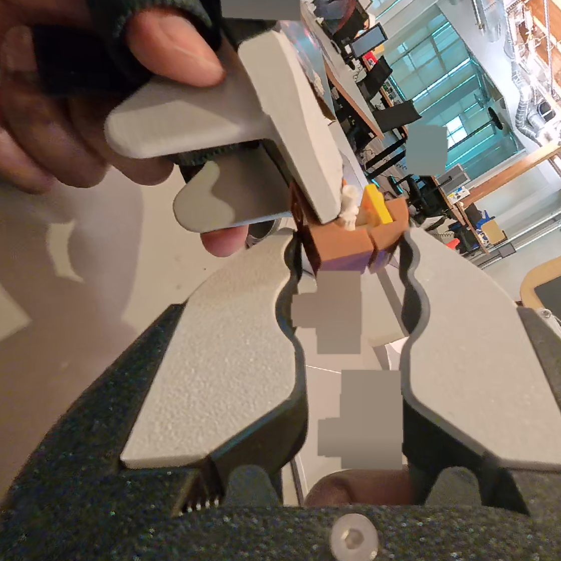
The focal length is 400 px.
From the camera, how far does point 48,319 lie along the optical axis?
0.176 m

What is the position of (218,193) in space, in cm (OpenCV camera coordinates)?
(-2.3, -3.5, 16.7)

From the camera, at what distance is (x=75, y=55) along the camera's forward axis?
0.453 ft

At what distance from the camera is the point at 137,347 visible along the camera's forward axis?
0.290 feet

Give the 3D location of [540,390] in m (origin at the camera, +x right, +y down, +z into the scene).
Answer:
(0.048, 0.020, 0.067)

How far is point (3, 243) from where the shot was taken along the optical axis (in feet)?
0.585

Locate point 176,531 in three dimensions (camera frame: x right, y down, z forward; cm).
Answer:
(-1.2, 3.1, 5.5)

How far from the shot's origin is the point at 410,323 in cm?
10.3

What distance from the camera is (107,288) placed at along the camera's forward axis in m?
0.203

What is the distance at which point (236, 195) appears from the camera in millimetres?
165

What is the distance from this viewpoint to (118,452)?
0.228 feet

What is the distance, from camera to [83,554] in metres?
0.058
